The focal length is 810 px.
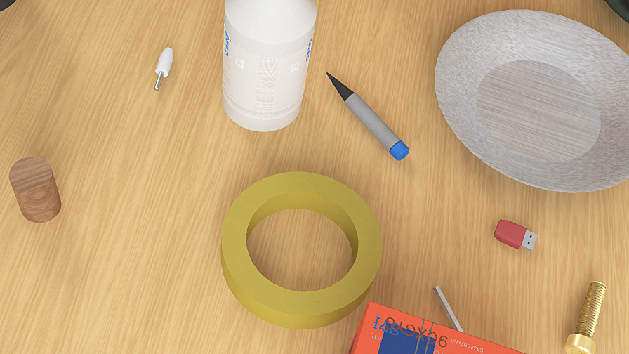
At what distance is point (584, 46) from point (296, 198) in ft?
0.959

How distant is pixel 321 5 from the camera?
27.47 inches

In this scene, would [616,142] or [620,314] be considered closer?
[620,314]

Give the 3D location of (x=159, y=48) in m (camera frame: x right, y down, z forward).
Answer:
(-0.124, -0.103, 0.651)

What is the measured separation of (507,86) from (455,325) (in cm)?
22.1

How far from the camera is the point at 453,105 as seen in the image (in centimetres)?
63.4

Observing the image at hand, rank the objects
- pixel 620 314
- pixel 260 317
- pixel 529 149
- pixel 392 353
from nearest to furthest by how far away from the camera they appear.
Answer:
pixel 392 353
pixel 260 317
pixel 620 314
pixel 529 149

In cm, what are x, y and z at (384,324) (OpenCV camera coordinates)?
(4.0, 8.4, 46.5)

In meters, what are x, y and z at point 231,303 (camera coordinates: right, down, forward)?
(-0.055, 0.084, 0.542)

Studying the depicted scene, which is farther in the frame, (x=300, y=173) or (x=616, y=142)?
(x=616, y=142)

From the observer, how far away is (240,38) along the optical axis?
1.776 ft

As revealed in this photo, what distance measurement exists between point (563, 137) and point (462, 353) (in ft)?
0.832

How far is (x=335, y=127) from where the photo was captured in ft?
2.067

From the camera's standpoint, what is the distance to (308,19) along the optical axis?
54.4cm

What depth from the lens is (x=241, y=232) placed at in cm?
54.5

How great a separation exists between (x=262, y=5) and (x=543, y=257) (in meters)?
0.269

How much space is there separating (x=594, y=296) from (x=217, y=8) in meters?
0.374

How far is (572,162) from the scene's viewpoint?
24.87 inches

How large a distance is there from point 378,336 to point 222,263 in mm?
136

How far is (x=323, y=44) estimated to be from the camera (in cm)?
67.4

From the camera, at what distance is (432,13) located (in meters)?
0.708

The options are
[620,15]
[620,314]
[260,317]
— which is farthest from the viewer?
[620,15]

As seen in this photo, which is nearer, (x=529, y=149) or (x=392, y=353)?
(x=392, y=353)
